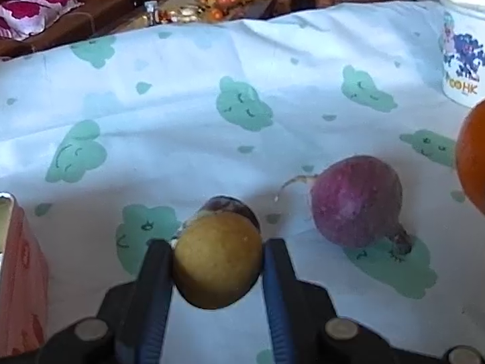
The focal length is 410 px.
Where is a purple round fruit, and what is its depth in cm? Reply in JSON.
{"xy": [355, 201], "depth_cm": 18.9}
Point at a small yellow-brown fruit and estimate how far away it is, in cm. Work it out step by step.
Pixel: (217, 259)
Endpoints: (218, 212), (218, 308)
Span in pixels = 308 - 212 = 96 px
Real span ~ 2.7 cm
Depth = focal length * real span / span in pixels = 410 * 2.7 / 96 = 11.5 cm
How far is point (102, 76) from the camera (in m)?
0.35
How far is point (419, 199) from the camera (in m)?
0.24
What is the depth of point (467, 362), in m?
0.06
